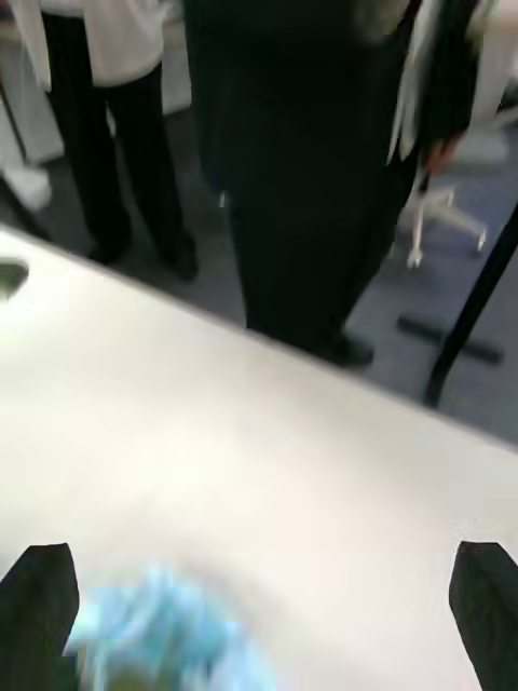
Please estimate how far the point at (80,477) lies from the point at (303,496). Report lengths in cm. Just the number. 22.0
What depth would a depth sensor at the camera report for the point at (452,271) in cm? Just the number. 191.5
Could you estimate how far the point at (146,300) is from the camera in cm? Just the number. 60.3
